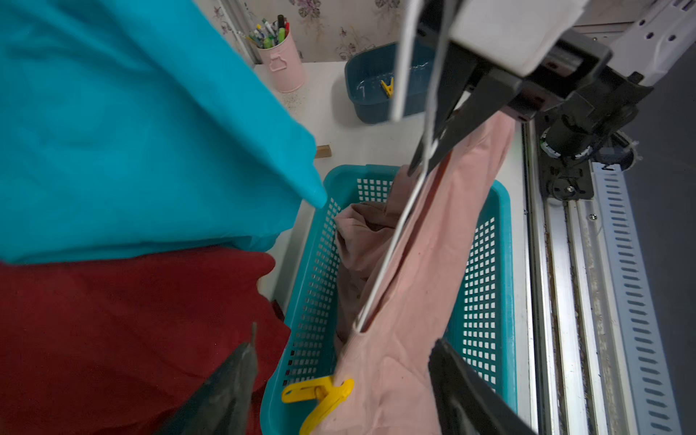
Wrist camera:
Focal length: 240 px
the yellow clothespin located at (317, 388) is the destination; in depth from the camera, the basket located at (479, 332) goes closer
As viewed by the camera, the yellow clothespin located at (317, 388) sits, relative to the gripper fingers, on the left.
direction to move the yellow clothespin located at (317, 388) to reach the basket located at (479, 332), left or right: right
